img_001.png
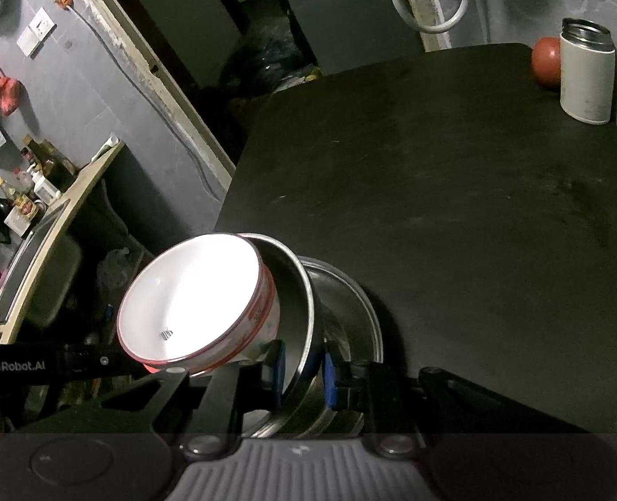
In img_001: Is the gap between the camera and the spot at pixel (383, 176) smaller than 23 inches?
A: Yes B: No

A

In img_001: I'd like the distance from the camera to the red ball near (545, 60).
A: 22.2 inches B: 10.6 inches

B

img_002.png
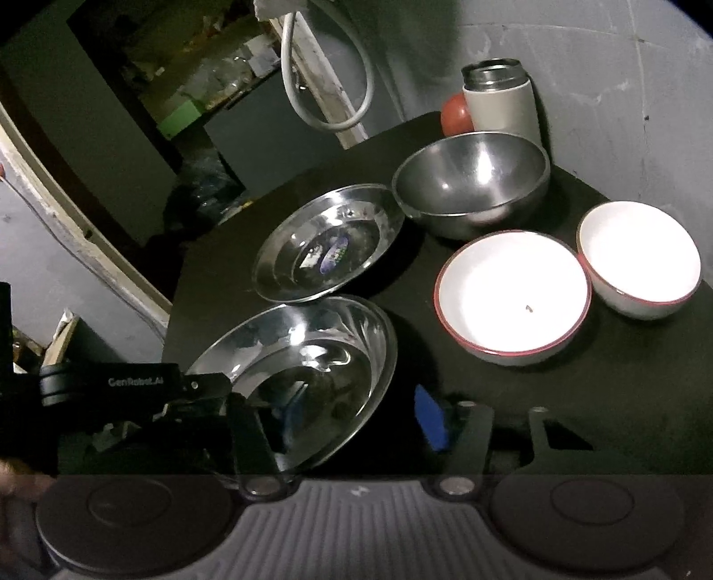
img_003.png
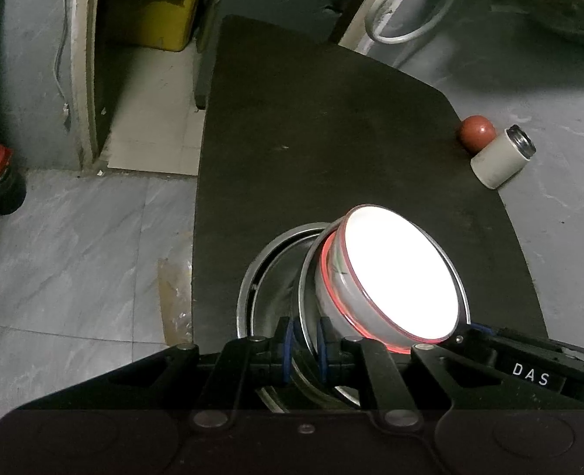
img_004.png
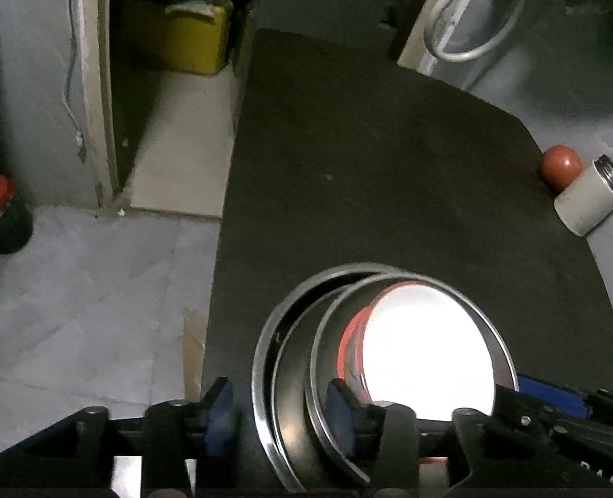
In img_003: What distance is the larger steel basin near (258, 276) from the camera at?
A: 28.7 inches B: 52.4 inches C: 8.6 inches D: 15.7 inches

C

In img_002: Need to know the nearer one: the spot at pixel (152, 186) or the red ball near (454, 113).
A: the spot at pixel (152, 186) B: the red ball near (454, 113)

B

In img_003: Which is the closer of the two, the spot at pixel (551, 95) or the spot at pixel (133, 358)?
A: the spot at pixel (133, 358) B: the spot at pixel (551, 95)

B

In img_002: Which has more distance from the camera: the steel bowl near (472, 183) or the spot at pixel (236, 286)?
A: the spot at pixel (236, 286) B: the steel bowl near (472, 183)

A

